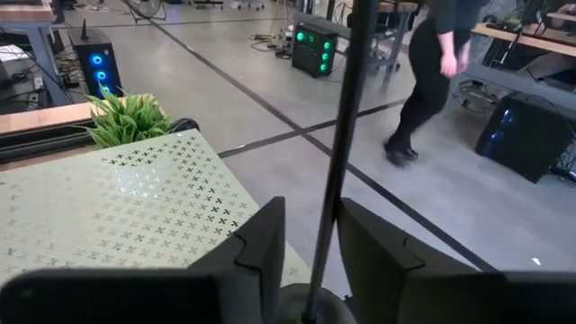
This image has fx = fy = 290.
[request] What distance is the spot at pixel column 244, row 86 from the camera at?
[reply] 9.5ft
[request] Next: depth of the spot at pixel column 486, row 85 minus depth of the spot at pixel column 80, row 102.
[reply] 1.4ft
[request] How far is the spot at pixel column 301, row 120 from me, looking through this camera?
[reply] 8.1ft
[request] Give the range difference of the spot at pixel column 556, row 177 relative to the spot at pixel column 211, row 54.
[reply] -4.9ft
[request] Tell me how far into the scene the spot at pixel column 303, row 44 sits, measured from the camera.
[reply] 10.9ft
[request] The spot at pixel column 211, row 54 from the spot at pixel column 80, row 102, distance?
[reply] 5.6ft
